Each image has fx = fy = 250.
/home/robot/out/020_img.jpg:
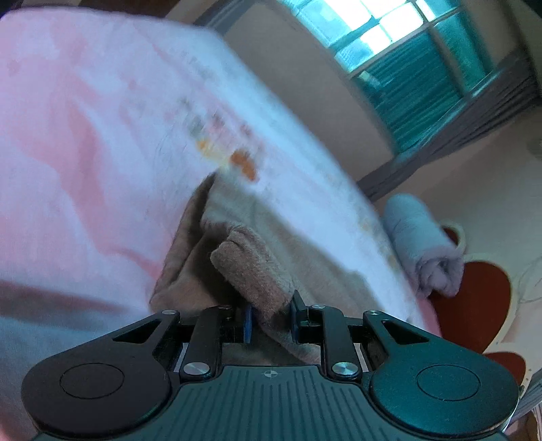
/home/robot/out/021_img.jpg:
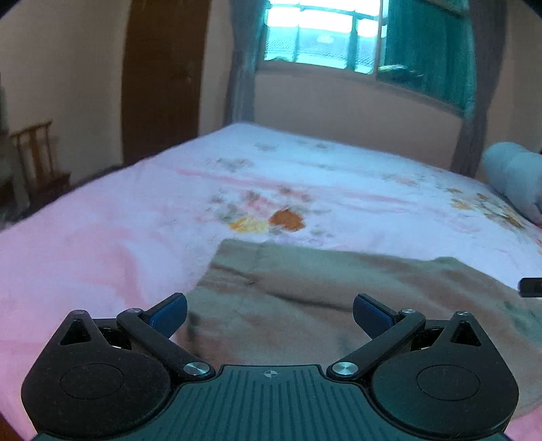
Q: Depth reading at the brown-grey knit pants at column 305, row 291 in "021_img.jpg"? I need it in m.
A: 0.224
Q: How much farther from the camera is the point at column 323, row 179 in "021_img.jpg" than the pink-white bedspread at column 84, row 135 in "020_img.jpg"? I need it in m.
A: 0.480
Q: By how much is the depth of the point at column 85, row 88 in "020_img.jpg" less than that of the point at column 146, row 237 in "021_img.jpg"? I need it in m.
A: 0.170
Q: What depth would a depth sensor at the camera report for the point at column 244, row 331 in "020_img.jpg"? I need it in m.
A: 0.101
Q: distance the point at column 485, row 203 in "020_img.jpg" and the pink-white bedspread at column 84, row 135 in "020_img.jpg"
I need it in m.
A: 2.203
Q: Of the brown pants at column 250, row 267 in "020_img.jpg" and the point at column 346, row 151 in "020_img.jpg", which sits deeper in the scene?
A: point at column 346, row 151 in "020_img.jpg"
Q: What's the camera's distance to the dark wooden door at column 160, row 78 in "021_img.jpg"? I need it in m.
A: 1.611
